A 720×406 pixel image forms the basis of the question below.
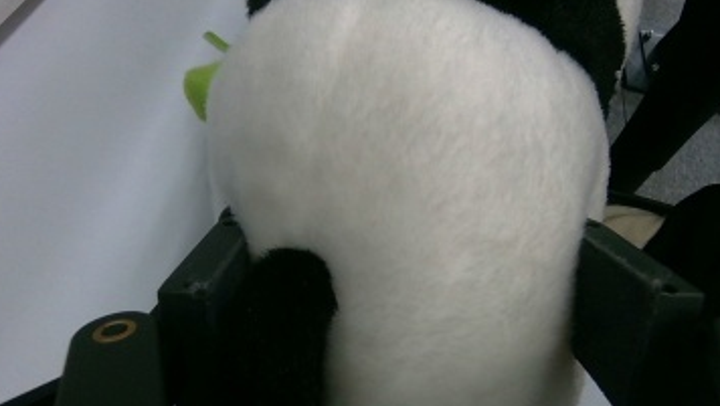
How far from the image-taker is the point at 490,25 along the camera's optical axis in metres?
0.075

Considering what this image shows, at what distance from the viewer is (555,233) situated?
0.074 metres

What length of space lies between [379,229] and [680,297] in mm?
44

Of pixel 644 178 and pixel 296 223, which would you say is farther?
pixel 644 178

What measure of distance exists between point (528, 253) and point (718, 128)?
1.484m

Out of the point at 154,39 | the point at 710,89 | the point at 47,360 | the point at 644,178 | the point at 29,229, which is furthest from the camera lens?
the point at 644,178

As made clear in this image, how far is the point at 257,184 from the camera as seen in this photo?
0.257 feet

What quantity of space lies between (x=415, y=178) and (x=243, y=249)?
0.037 meters

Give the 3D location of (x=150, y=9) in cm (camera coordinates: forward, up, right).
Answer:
(24.9, 10.9, -11.8)

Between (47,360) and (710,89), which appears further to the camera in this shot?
(710,89)

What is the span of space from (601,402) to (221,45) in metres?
0.255

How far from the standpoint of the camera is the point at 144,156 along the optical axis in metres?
0.210

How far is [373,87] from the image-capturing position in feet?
0.227

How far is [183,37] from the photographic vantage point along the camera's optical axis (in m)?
0.243

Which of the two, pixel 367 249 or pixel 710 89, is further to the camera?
pixel 710 89

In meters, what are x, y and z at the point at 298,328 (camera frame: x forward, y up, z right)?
(0.064, -0.018, -0.009)

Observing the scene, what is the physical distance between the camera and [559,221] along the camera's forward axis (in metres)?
0.074

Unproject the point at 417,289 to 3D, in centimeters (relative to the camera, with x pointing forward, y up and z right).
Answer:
(6.8, -1.4, 0.9)

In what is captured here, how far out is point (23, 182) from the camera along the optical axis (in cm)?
19.7

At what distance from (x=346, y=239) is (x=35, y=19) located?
260mm

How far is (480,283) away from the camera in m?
0.068

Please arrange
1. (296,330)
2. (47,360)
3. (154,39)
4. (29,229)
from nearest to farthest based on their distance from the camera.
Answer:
1. (296,330)
2. (47,360)
3. (29,229)
4. (154,39)

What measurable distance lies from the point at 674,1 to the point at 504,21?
1.769m
